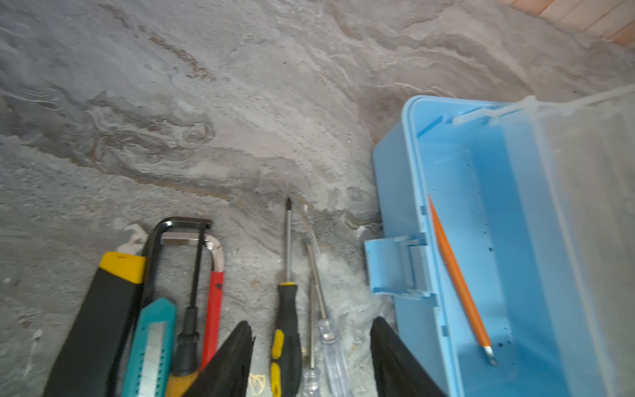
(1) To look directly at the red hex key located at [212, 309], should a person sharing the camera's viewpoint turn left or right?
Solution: left
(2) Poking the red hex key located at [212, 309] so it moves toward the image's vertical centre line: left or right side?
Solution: left
